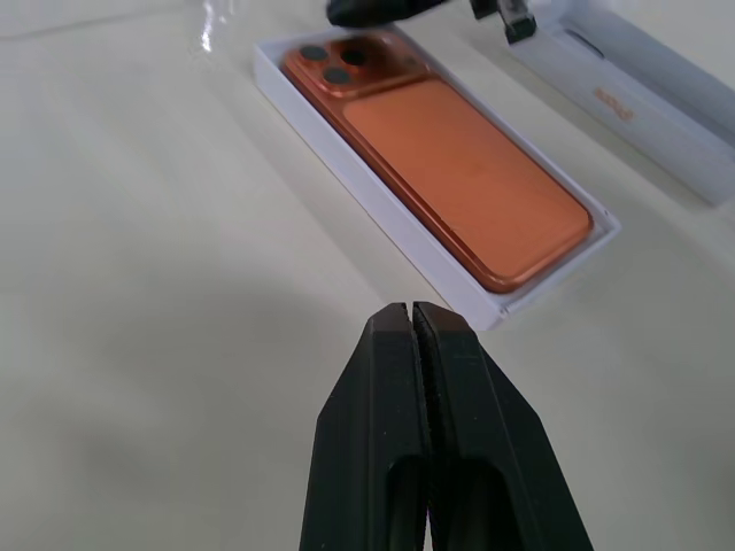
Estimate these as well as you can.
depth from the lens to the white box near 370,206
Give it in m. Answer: about 0.194 metres
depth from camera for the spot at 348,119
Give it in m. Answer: about 0.193 metres
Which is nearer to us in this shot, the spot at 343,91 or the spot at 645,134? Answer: the spot at 343,91
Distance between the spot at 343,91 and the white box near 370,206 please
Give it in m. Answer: about 0.054 metres
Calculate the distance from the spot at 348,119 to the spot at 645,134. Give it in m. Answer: about 0.197 metres
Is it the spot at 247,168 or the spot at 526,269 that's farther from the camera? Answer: the spot at 247,168
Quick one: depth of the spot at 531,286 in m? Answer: about 0.172 metres
